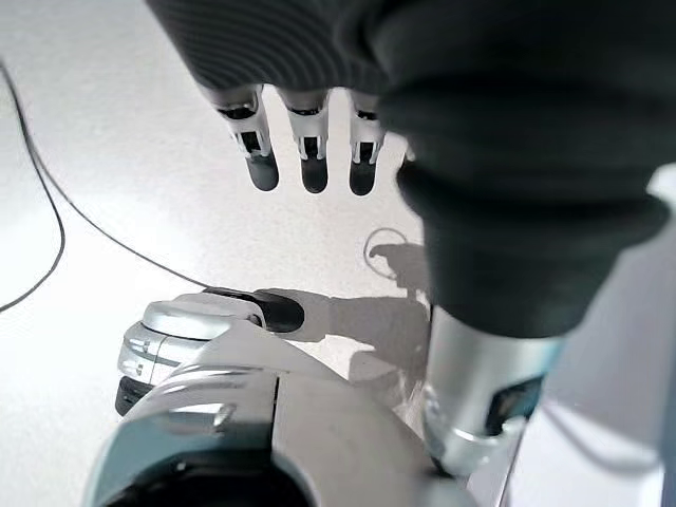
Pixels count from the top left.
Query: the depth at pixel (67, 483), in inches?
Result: Roughly 21.1 inches from the viewpoint.
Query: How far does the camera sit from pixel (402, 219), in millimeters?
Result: Roughly 744 millimeters from the viewpoint.
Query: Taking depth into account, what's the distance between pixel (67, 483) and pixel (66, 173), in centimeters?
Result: 52.6 centimeters or so.
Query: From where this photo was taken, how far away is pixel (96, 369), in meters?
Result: It's about 0.559 meters away.
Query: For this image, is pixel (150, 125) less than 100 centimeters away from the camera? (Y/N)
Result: Y
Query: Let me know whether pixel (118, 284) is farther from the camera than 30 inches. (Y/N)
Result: N
